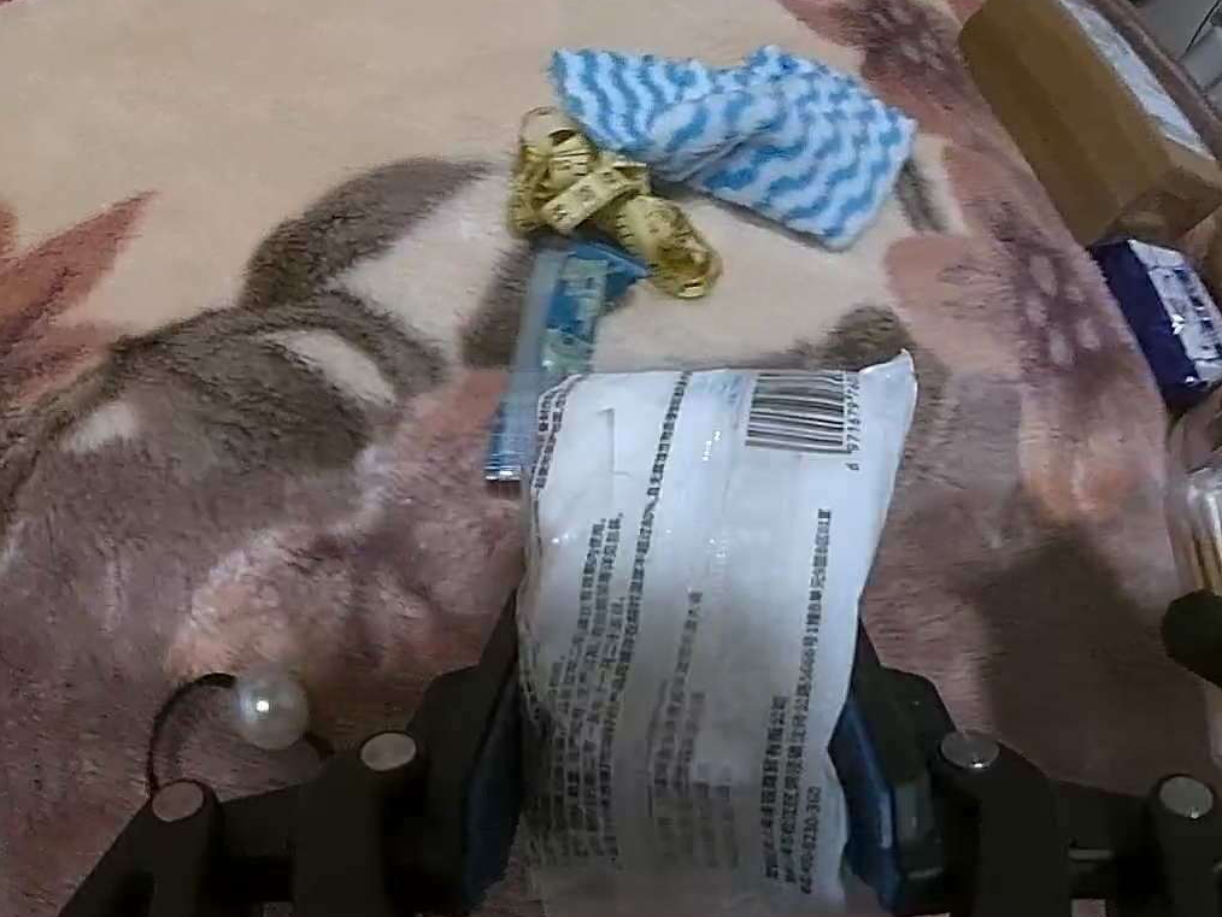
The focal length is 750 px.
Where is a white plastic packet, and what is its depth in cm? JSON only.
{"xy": [709, 622], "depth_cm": 9.1}
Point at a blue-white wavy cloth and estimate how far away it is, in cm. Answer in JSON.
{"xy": [755, 139], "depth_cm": 24.9}
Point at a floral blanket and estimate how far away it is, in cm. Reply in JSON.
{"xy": [89, 129], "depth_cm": 21.3}
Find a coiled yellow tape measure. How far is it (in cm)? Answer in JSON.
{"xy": [607, 200], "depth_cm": 21.3}
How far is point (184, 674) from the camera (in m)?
0.163
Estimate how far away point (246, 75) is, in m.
0.241
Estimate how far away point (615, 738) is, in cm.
8.7
